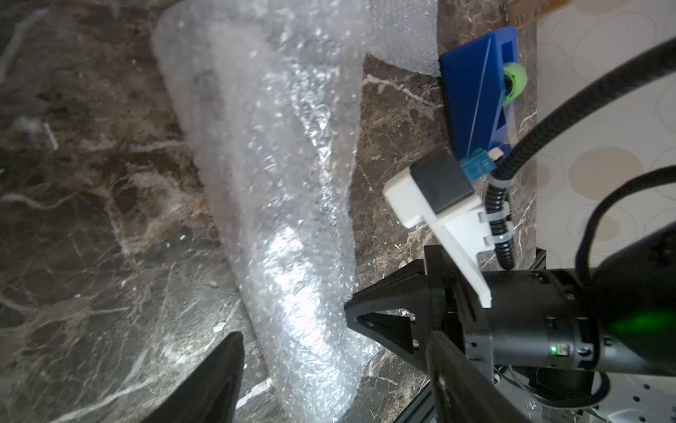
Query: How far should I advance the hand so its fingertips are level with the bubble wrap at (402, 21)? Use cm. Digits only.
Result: 26.0
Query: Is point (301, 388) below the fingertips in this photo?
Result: yes
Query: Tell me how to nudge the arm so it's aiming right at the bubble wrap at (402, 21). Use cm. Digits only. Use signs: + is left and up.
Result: -7.5, +14.6
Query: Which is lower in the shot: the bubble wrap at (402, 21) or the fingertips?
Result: the fingertips
